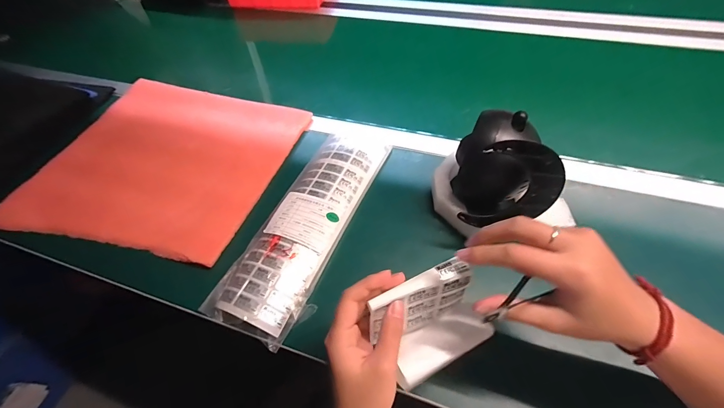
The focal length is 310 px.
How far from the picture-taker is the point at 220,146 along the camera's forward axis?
22.05 inches

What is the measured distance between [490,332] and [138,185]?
0.553 metres

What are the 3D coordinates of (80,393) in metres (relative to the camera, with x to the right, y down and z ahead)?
(-0.929, 0.625, 1.038)

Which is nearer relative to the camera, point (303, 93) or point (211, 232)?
point (211, 232)

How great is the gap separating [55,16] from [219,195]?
1.076 meters

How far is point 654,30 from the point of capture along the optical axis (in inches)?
27.54

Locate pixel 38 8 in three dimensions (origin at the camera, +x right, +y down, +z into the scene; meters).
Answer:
(-0.995, -0.601, 0.967)

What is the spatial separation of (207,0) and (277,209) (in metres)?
0.915

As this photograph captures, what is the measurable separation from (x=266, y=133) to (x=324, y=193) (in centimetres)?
19.8

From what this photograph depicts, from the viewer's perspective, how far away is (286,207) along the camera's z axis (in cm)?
45.2

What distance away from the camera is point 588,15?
0.719 metres

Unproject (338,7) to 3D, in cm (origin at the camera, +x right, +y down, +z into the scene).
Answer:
(-6.8, -57.1, 91.7)

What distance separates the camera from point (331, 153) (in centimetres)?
51.0

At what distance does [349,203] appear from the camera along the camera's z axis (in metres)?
0.462

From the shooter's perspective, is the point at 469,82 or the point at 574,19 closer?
the point at 574,19

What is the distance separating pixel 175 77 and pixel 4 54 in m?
0.482

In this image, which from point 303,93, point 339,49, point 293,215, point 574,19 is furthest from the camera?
point 303,93

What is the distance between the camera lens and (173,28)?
1.025 m

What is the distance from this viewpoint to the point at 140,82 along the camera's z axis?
0.667 m

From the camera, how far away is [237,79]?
1.152 m

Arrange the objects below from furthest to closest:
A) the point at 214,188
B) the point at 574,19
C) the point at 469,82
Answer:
1. the point at 469,82
2. the point at 574,19
3. the point at 214,188

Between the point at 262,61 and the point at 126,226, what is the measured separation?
84.7 centimetres

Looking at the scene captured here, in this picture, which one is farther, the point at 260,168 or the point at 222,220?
the point at 260,168
